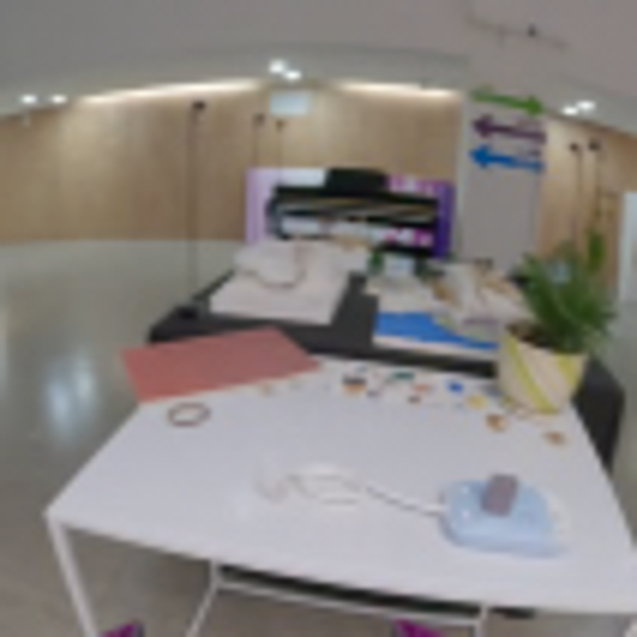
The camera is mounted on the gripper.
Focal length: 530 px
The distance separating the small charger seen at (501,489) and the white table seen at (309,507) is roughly twenty-five centimetres.
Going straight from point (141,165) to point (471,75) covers four hundred seventeen centimetres.
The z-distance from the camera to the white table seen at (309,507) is sixty-four centimetres.
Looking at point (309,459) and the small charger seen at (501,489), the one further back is point (309,459).
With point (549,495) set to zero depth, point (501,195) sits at three hundred ten centimetres.
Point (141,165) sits six hundred eleven centimetres from the camera.
